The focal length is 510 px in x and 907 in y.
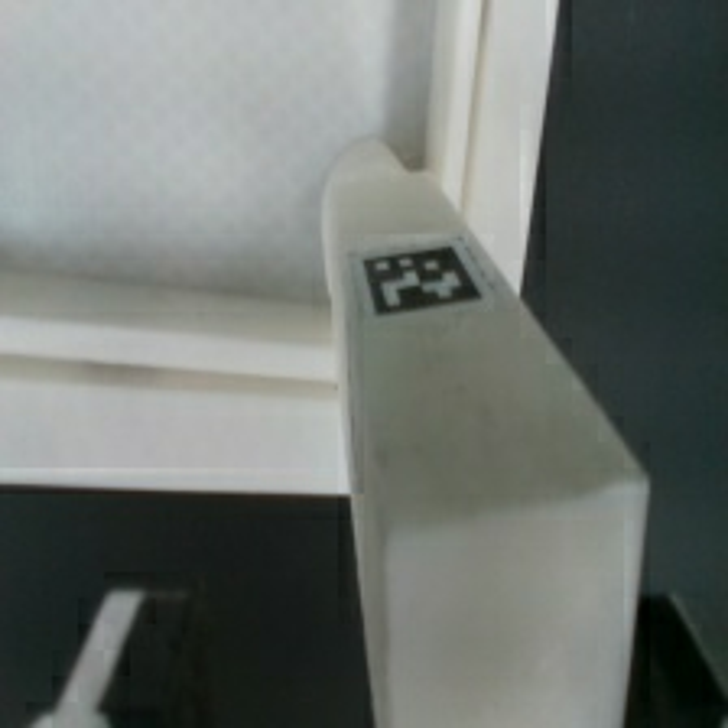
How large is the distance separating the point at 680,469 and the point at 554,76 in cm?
12.1

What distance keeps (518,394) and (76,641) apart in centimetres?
20.3

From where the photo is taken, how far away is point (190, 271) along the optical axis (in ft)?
0.60

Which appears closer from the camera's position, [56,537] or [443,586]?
[443,586]

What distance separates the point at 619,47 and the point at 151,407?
6.96 inches

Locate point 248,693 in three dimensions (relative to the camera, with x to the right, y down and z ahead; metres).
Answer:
(-0.053, 0.082, 0.225)

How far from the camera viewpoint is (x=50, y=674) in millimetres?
209

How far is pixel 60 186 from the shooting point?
0.557ft

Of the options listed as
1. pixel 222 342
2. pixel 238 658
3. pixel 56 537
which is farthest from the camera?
pixel 238 658

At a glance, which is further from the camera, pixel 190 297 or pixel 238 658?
pixel 238 658

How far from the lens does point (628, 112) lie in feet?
0.63

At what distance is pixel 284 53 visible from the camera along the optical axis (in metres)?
0.17

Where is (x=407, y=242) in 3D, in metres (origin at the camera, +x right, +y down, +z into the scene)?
(0.009, -0.015, 0.116)

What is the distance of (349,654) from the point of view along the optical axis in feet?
0.75

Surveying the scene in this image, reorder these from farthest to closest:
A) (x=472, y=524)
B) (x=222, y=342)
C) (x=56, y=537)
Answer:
(x=56, y=537) → (x=222, y=342) → (x=472, y=524)

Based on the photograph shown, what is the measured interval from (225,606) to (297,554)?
32 mm

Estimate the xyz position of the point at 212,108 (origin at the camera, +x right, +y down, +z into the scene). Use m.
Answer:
(-0.052, -0.047, 0.172)

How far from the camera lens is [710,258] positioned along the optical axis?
0.693 feet

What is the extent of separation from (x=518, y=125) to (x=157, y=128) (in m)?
0.12

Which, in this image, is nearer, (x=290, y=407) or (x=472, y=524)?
(x=472, y=524)

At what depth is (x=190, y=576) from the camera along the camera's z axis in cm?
20.9

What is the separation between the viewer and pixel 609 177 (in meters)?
0.20
